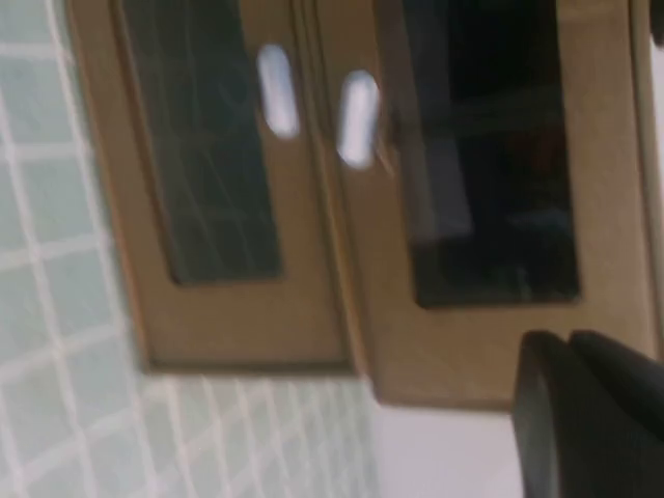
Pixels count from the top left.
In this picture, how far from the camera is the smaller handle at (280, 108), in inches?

The smaller handle at (280, 108) sits about 11.9 in away.

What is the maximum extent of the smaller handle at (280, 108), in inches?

Approximately 1.7 in.

